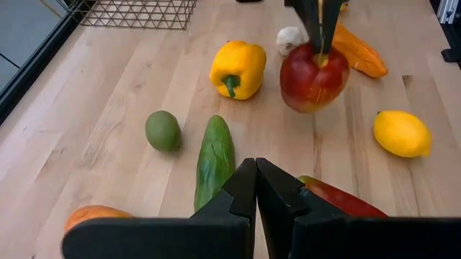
(1) In the gripper's frame of reference, is the red apple at (314, 75) up or down from the jaws' axis, and how much, in inches? It may not be in the frame, in which case answer 'not visible'.
Solution: up by 1.1
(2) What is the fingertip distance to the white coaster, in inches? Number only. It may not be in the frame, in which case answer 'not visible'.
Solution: not visible
